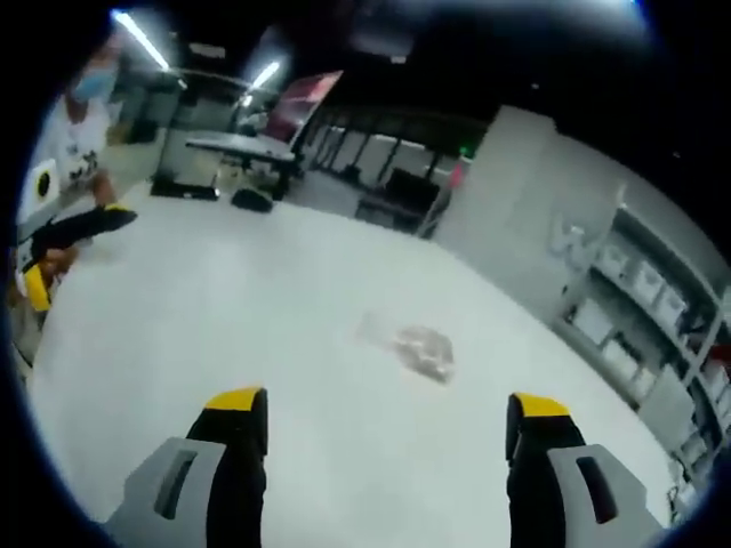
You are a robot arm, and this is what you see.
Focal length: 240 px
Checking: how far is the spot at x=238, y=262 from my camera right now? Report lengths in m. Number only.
0.279

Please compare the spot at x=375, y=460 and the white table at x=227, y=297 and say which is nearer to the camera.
spot at x=375, y=460

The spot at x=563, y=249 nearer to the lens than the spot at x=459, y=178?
yes

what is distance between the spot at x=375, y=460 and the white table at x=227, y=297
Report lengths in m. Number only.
0.208

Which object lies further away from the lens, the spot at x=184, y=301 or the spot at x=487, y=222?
spot at x=487, y=222

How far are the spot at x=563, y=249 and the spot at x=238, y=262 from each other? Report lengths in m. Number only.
2.772

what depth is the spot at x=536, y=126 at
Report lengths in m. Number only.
1.935

